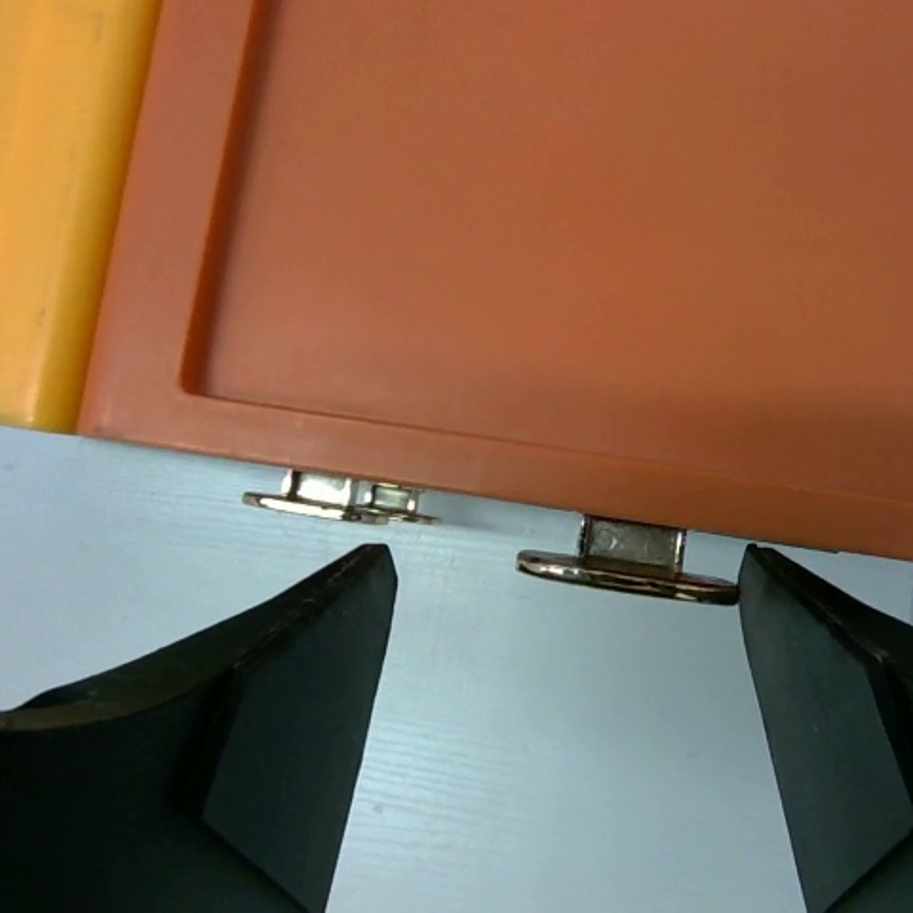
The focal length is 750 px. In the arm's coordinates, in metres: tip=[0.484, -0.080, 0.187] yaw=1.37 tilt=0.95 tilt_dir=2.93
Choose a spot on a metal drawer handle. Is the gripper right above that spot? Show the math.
Metal drawer handle: pixel (626, 565)
Going straight down, the gripper lands at: (566, 542)
Gap right in the picture ≈ 0.011 m
Gap up in the picture ≈ -0.001 m
Picture right, in the arm's axes = (cos(yaw), sin(yaw)) = (cos(1.37), sin(1.37)) = (0.199, 0.980)
Picture up, in the arm's axes = (-sin(yaw), cos(yaw)) = (-0.980, 0.199)
Move = gap right * picture right + gap up * picture up = 0.011 * (0.199, 0.980) + (-0.001) * (-0.980, 0.199) = (0.003, 0.011) m
New position = tip + move = (0.484, -0.080) + (0.003, 0.011) = (0.487, -0.069) m
Distance to move = sqrt(0.003^2 + 0.011^2) = 0.011 m
Lined up (within 0.02 m)? 0.011 < 0.02, so yes
